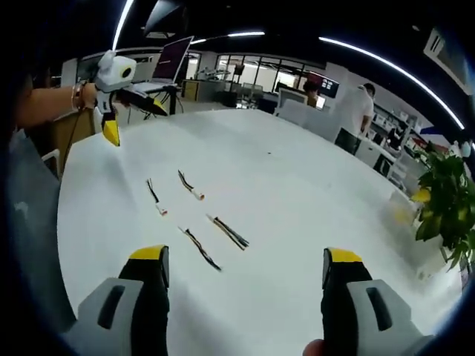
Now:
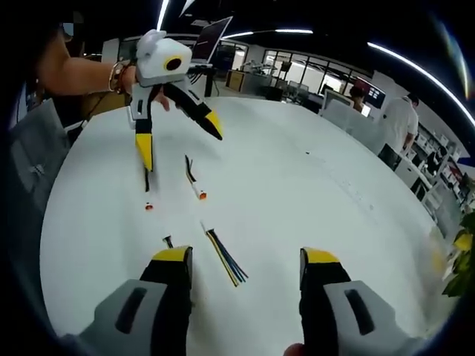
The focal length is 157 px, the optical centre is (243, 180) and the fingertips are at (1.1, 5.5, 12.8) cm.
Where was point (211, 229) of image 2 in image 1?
[215, 217]
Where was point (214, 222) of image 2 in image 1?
[217, 213]
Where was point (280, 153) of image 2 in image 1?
[249, 157]
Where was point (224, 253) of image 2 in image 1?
[230, 231]
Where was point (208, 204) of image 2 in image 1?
[208, 202]
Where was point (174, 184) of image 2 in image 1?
[176, 193]
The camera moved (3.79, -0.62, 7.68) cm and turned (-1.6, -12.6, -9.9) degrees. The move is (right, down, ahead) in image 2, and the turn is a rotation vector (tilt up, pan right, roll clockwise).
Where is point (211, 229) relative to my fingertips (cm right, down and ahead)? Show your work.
Same point in image 1: (215, 217)
Lens distortion: small
With the camera's turn undone = (215, 217) rotated by (1.6, 12.6, 9.9) degrees = (244, 209)
Parallax in x = 244 − 211 = 33 px
Pixels from centre = 244 − 243 = 1 px
Depth = (focal length × move right − pixels from centre × move ahead) / parallax = (157 × 3.79 − 1 × 7.68) / 33 = (595.03 − 7.68) / 33 = 587.35 / 33 = 17.8 cm
Right of the camera ≈ -3.8 cm
Down from the camera ≈ 5.8 cm
Offset = (right, down, depth) − fingertips = (-3.8, 5.8, 17.8) − (1.1, 5.5, 12.8) = (-4.9, 0.3, 5.0) cm
Between the fingers? no
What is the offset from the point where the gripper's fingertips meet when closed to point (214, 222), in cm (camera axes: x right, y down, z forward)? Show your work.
Same point in image 1: (217, 213)
Lens distortion: small
With the camera's turn undone = (217, 213) rotated by (1.6, 12.6, 9.9) degrees = (247, 206)
Parallax in x = 247 − 214 = 33 px
Pixels from centre = 247 − 243 = 4 px
Depth = (focal length × move right − pixels from centre × move ahead) / parallax = (157 × 3.79 − 4 × 7.68) / 33 = (595.03 − 30.72) / 33 = 564.31 / 33 = 17.1 cm
Right of the camera ≈ -3.3 cm
Down from the camera ≈ 4.8 cm
Offset = (right, down, depth) − fingertips = (-3.3, 4.8, 17.1) − (1.1, 5.5, 12.8) = (-4.4, -0.7, 4.3) cm
Between the fingers? no
